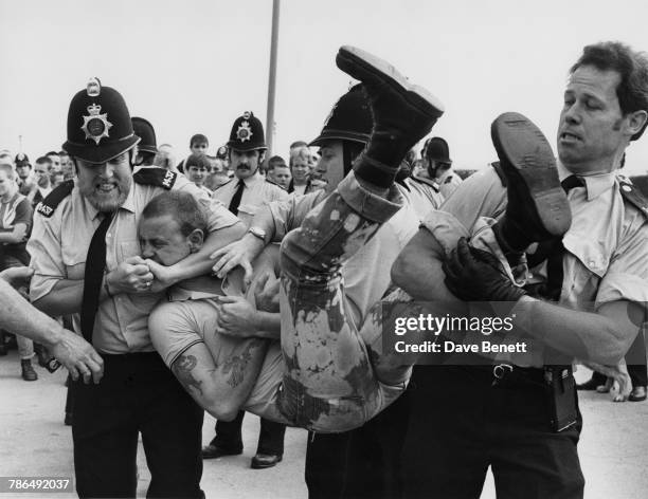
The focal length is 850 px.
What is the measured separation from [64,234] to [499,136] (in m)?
1.87

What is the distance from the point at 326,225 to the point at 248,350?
4.01 ft

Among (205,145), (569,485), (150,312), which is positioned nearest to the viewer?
(569,485)

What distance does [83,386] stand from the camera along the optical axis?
3.33 m

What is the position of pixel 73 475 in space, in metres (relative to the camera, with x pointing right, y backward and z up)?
(-1.45, -4.91, -1.31)

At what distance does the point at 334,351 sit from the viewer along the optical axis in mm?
2035

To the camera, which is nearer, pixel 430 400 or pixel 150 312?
pixel 430 400

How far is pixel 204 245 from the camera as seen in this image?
322 centimetres

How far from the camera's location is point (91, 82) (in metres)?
3.32

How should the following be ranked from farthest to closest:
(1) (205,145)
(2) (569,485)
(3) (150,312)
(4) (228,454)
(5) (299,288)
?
1. (1) (205,145)
2. (4) (228,454)
3. (3) (150,312)
4. (2) (569,485)
5. (5) (299,288)

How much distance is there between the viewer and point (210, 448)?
206 inches

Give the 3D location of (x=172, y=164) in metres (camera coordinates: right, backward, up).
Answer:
(-1.65, -9.22, 0.93)

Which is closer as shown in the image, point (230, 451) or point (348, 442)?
point (348, 442)

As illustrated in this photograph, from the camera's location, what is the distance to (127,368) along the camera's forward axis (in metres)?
3.28

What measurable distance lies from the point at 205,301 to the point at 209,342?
178mm

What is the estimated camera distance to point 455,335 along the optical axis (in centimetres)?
253

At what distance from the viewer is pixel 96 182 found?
3.20 meters

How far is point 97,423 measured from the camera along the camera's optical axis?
10.7ft

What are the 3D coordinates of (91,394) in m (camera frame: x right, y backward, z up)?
(-0.90, -3.29, -0.56)

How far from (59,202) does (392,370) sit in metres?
1.69

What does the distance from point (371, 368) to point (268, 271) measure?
0.96m

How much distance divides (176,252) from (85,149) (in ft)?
1.68
